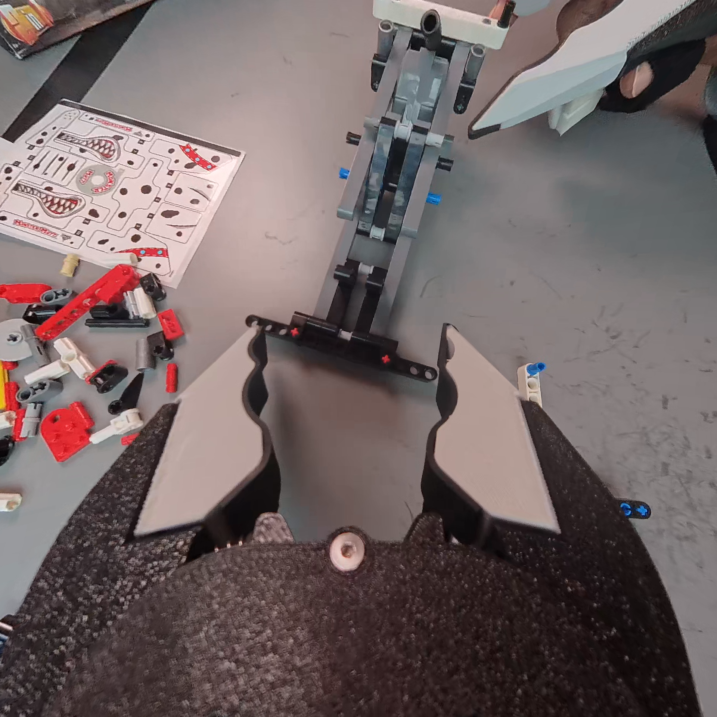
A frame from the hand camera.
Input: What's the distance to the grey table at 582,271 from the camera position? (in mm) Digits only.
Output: 188
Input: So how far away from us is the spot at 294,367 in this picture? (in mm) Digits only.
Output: 164
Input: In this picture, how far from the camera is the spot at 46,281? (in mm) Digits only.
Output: 170
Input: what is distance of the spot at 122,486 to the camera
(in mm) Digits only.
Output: 66
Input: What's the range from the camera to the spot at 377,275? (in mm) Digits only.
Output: 167
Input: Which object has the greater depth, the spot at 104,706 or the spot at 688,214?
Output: spot at 688,214
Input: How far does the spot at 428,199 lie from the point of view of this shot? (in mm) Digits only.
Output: 158
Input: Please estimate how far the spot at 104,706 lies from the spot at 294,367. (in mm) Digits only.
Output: 133
